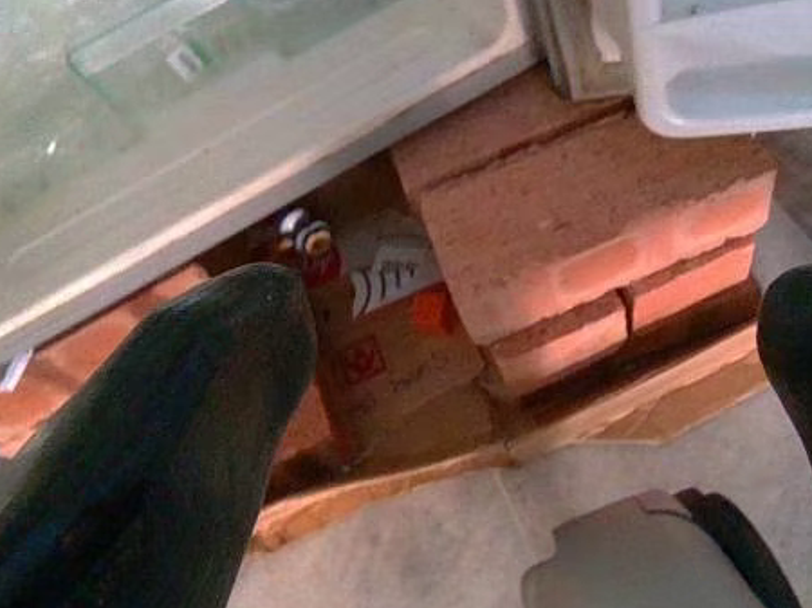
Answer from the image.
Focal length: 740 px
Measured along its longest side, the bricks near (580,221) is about 19cm.
